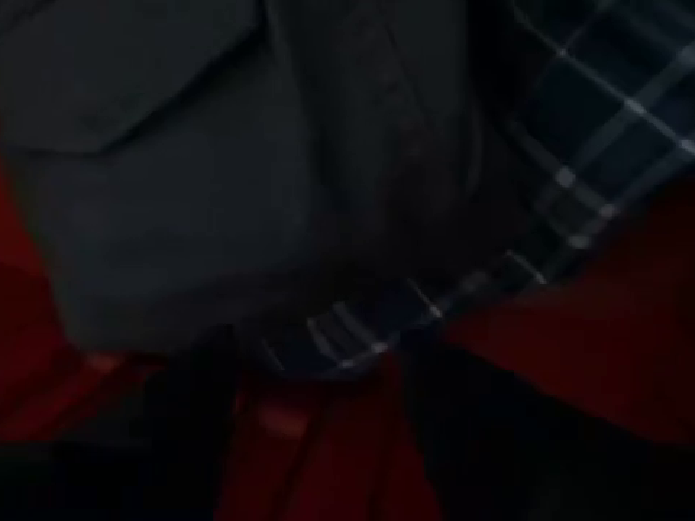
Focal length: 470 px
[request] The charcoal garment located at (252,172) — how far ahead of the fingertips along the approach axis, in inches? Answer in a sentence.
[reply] Projected onto the approach axis, the distance from the fingertips to the charcoal garment located at (252,172) comes to 1.1 inches.
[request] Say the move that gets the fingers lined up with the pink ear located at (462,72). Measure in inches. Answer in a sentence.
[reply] I can't spot any pink ear.
